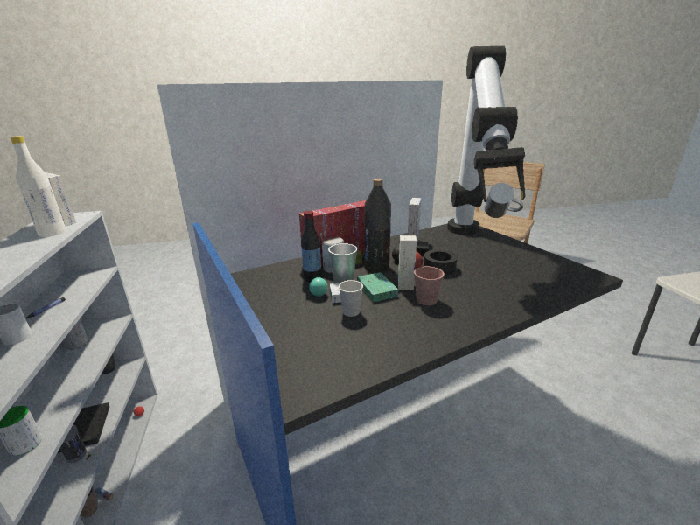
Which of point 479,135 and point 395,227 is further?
point 395,227

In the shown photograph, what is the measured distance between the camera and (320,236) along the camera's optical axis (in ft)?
4.275

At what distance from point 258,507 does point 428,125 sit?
172.0 cm

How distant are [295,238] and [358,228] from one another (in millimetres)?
387

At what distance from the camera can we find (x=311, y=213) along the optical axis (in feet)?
3.825

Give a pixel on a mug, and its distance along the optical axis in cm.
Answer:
(500, 200), 104.7 cm

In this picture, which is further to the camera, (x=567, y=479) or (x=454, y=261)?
(x=567, y=479)

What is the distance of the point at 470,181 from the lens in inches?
60.28

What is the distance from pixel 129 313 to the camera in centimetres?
163.4

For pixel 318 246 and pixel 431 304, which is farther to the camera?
pixel 318 246

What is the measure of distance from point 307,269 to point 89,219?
32.73 inches

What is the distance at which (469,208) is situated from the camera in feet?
5.205

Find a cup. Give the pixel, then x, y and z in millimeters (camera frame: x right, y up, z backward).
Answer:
(428, 286), at (220, -68, -1067)

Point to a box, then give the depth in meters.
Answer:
(414, 217), 1.438 meters

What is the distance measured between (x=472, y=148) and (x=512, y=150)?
1.218ft

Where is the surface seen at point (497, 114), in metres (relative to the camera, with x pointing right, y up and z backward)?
(0.442, 0.445, -1.137)

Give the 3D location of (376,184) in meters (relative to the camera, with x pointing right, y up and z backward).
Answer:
(0.084, 0.247, -1.197)

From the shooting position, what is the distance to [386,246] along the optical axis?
126.6 cm

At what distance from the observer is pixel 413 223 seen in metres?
1.449

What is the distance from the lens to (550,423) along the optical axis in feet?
5.432
